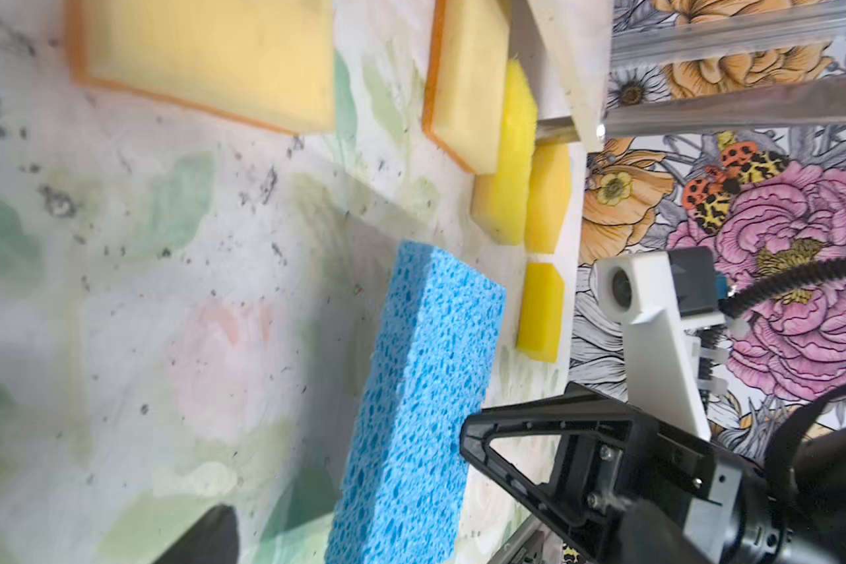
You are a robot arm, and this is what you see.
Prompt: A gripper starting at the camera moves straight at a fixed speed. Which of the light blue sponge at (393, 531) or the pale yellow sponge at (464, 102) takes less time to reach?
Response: the light blue sponge

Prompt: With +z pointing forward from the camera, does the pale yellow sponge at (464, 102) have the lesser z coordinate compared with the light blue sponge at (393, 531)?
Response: no

